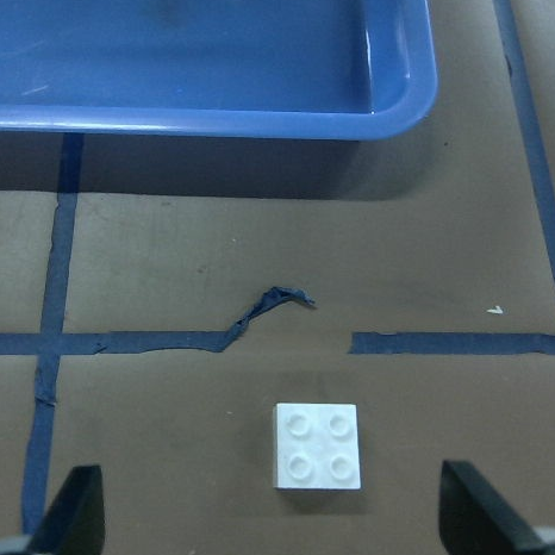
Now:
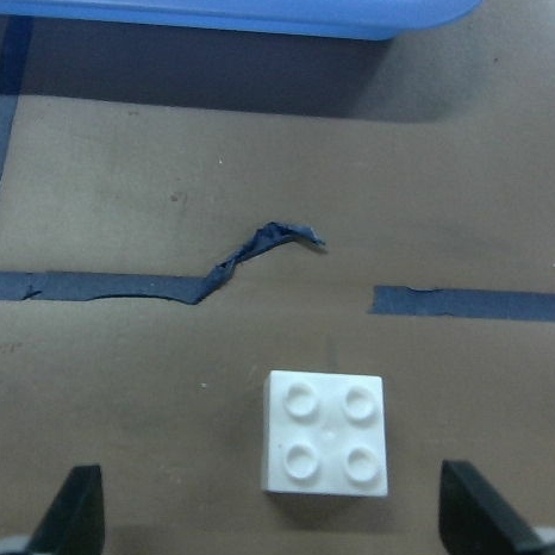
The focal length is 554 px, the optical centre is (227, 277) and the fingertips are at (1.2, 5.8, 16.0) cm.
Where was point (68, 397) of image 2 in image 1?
[132, 425]
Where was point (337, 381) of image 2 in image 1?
[324, 409]
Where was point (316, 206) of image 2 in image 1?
[307, 272]
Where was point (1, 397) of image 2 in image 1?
[84, 427]
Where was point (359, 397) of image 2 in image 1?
[339, 420]
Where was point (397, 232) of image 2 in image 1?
[368, 290]
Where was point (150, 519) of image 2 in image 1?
[194, 511]
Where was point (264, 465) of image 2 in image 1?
[275, 471]
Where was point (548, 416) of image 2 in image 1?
[482, 426]
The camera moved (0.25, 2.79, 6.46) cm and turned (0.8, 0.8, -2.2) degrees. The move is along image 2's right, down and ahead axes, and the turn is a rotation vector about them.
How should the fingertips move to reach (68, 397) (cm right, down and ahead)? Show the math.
In image 1: (132, 425)
Lens distortion: small
Corrected for the turn = (132, 425) rotated by (-0.8, -0.8, 2.2) degrees = (118, 430)
Parallax in x = 118 - 68 = 50 px
Pixels from centre = 118 - 227 = -109 px
Depth = (focal length * move right - pixels from centre * move ahead) / parallax = (554 * 0.25 - (-109) * 6.46) / 50 = (138.5 - (-704.14)) / 50 = 842.64 / 50 = 16.9 cm
Right of the camera = (x - centre x) * depth / focal length = (68 - 227) * 16.9 / 554 = -4.9 cm
Down from the camera = (y - centre y) * depth / focal length = (397 - 277) * 16.9 / 554 = 3.7 cm
From the fingertips = (right, down, depth) - fingertips = (-4.9, 3.7, 16.9) - (1.2, 5.8, 16.0) = (-6.1, -2.1, 0.9) cm
Between the fingers? no
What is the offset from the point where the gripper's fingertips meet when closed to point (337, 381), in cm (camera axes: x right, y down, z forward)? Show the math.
In image 1: (324, 409)
Lens distortion: small
Corrected for the turn = (324, 409) rotated by (-0.8, -0.8, 2.2) degrees = (311, 420)
Parallax in y = 420 - 381 = 39 px
Pixels from centre = 420 - 277 = 143 px
Depth = (focal length * move down - pixels from centre * move ahead) / parallax = (554 * 2.79 - 143 * 6.46) / 39 = (1545.66 - 923.78) / 39 = 621.88 / 39 = 15.9 cm
Right of the camera = (x - centre x) * depth / focal length = (337 - 227) * 15.9 / 554 = 3.2 cm
Down from the camera = (y - centre y) * depth / focal length = (381 - 277) * 15.9 / 554 = 3.0 cm
From the fingertips = (right, down, depth) - fingertips = (3.2, 3.0, 15.9) - (1.2, 5.8, 16.0) = (2.0, -2.8, -0.1) cm
Between the fingers? no
